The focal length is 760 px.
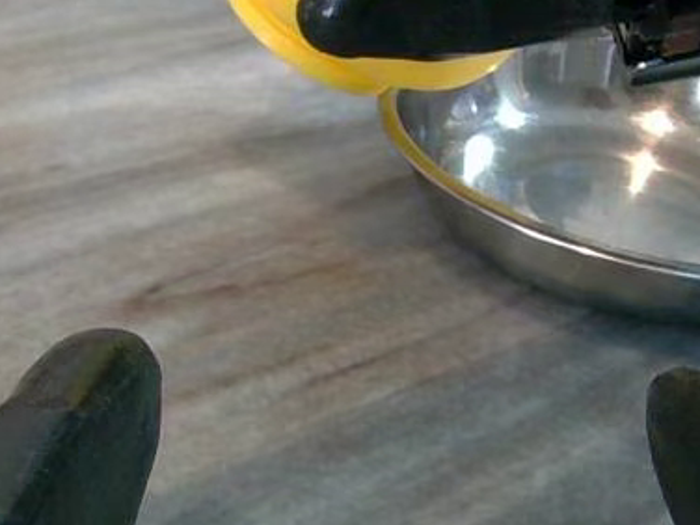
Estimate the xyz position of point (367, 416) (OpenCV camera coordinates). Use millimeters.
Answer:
(4, 34, 167)

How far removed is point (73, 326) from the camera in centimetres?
18.5

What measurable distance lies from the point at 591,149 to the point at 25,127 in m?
0.20

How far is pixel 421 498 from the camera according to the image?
0.488 ft

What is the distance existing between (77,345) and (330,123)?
0.21 metres

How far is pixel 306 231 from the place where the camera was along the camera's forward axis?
0.743ft

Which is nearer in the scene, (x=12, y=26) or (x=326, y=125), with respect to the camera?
(x=326, y=125)

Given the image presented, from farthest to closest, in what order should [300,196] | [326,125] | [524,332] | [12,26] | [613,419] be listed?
1. [12,26]
2. [326,125]
3. [300,196]
4. [524,332]
5. [613,419]

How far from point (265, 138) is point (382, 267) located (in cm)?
8.6

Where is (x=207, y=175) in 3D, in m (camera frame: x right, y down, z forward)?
(-0.047, -0.028, 0.251)

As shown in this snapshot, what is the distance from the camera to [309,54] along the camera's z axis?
0.19m

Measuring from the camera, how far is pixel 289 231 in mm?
226

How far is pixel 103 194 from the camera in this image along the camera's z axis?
0.24 meters

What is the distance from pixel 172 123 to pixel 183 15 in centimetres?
12.1

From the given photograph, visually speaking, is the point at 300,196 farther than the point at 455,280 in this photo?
Yes

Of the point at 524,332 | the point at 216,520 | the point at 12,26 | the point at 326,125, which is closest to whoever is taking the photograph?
the point at 216,520

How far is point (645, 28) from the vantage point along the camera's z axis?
0.490 ft

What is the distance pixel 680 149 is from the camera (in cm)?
26.4

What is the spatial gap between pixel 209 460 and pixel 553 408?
79mm

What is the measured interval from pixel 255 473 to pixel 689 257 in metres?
0.15

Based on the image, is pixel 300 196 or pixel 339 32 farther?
pixel 300 196

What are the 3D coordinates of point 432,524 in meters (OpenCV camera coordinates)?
(0.016, 0.051, 0.144)

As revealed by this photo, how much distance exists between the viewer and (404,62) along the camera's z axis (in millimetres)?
176
